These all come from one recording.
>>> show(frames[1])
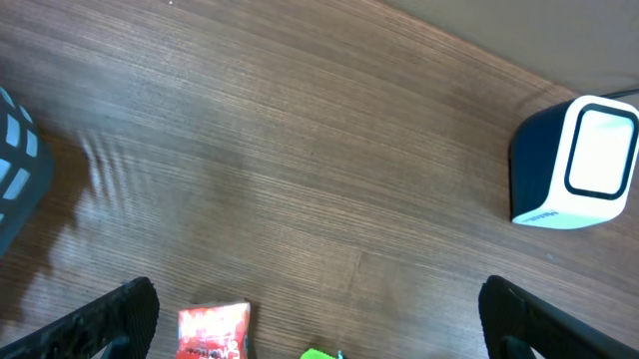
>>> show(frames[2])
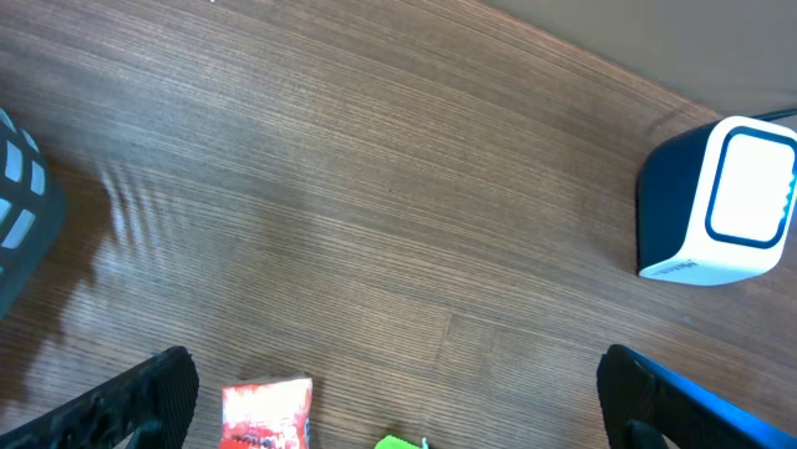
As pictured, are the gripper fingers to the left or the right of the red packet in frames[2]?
right
